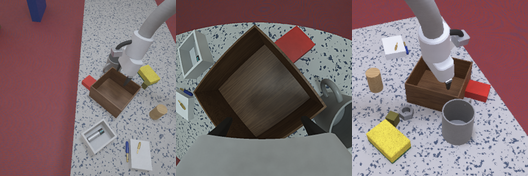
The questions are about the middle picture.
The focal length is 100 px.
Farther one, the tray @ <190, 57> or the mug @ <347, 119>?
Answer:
the tray
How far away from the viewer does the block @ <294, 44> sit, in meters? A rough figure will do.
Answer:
0.17 meters
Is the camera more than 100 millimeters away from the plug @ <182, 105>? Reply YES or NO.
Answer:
YES
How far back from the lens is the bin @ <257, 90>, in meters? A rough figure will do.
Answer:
0.22 meters
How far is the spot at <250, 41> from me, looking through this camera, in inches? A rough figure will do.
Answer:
6 inches
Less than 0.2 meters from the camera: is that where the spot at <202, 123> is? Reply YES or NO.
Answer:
NO
